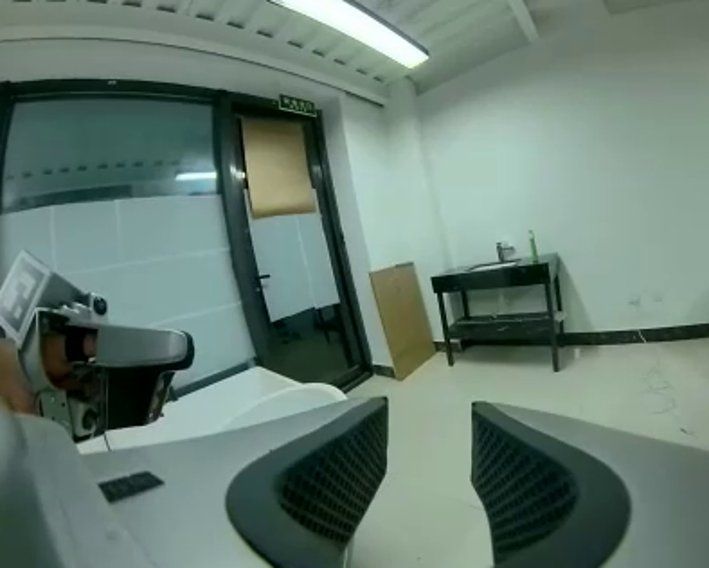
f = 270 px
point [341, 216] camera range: 8.7 feet
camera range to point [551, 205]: 6.0 feet
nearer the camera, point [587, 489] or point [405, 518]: point [587, 489]
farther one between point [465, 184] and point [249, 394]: point [465, 184]
